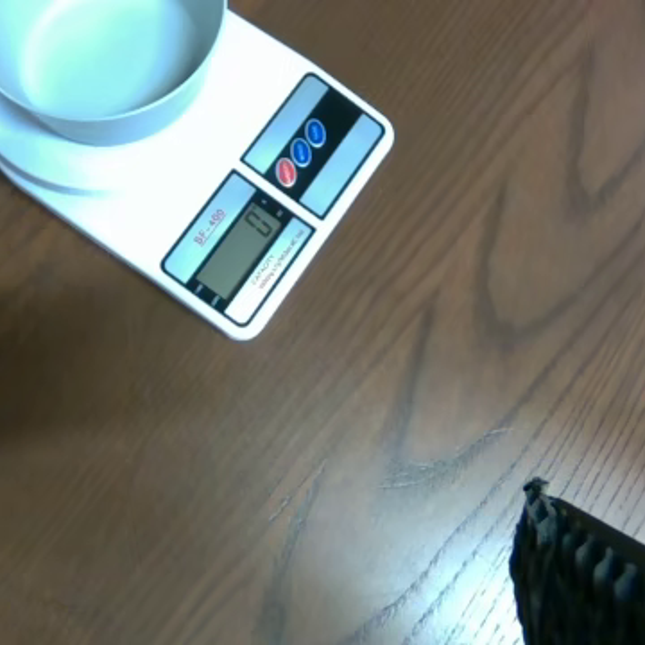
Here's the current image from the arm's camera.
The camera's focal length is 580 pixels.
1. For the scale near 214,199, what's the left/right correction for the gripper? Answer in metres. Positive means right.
-0.016
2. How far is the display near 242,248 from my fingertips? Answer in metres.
0.223
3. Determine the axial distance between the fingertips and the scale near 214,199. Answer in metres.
0.233
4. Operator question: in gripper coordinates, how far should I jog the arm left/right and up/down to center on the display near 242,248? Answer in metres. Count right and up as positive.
-0.001, -0.027
